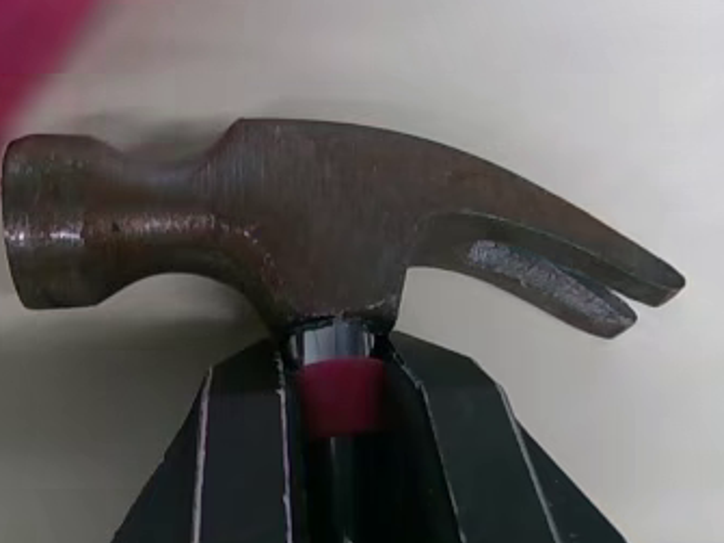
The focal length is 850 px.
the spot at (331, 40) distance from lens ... 11.0 cm.
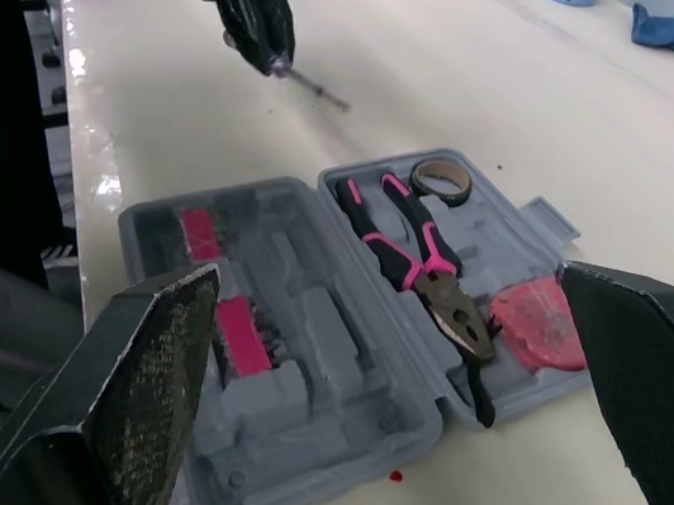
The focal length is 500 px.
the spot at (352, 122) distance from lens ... 43.0 cm.
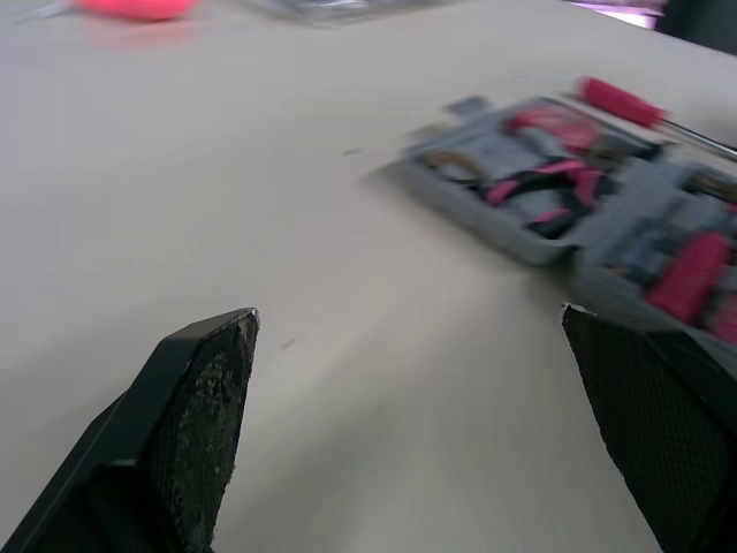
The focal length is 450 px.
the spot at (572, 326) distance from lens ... 10.3 cm.
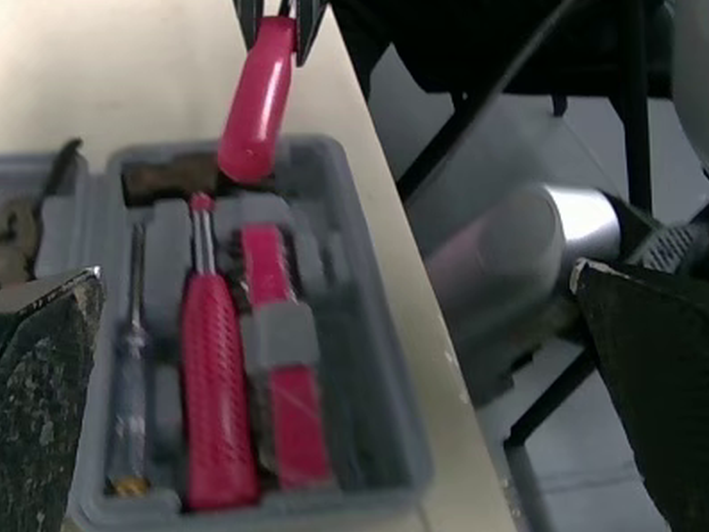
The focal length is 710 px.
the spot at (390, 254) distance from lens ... 32.1 cm.
